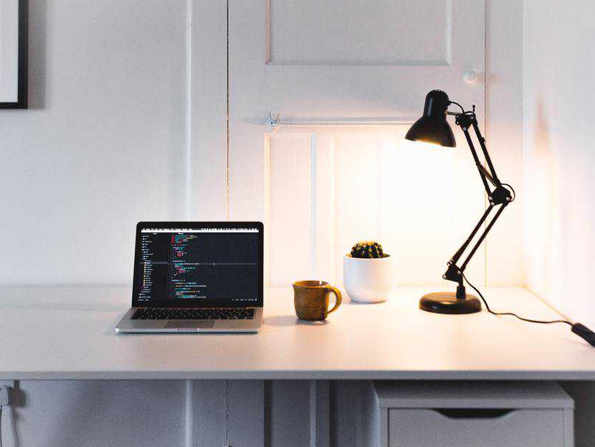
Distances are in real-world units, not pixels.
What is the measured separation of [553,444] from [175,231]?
0.93m

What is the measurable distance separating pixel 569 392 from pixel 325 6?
3.73 ft

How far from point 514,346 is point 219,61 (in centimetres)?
105

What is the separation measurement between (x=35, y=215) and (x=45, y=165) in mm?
144

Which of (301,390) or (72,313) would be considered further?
(301,390)

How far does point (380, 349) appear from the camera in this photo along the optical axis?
1.13 m

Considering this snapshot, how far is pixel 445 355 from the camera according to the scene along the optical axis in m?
1.09

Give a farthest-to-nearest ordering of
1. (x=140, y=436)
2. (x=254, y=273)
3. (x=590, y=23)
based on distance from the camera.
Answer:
(x=140, y=436) → (x=254, y=273) → (x=590, y=23)

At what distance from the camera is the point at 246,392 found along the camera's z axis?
1.64 metres

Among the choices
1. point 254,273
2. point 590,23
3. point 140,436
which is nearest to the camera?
point 590,23

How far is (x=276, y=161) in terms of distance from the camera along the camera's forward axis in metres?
1.66

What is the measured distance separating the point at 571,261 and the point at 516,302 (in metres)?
0.22

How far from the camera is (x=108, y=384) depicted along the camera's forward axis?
1669 millimetres

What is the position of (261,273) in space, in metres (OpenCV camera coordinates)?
(-0.09, 0.12, 1.42)

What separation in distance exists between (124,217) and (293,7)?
0.75 metres

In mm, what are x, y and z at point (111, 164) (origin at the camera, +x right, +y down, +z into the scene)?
(-523, -166, 1669)

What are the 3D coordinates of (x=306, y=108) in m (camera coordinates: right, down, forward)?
(0.02, -0.32, 1.64)

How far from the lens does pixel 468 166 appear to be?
166cm

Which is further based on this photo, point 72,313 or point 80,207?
point 80,207

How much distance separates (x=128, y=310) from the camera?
1.40m

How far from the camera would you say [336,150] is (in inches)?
65.4

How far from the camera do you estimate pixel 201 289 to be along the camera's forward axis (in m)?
1.42
